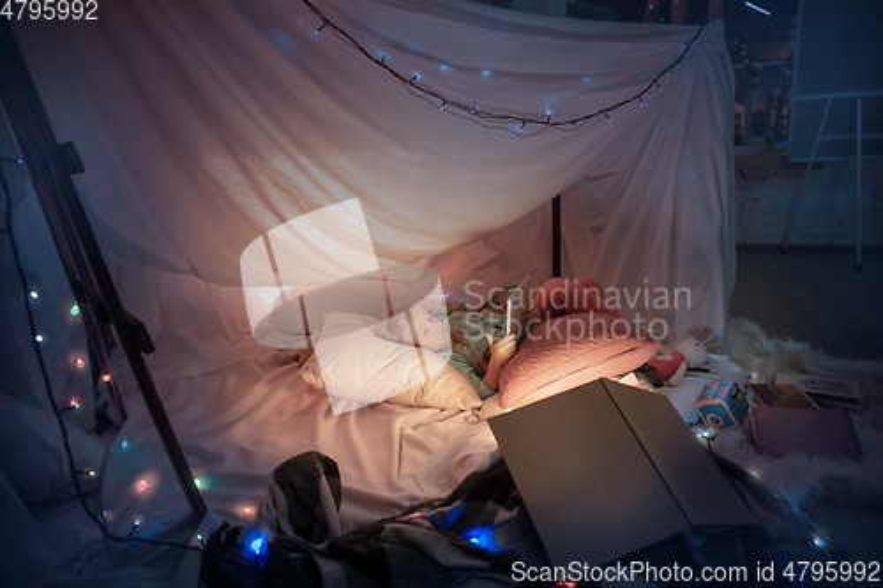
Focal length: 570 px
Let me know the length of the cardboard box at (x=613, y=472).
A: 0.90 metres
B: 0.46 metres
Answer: B
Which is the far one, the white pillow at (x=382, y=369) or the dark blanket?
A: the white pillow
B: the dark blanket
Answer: A
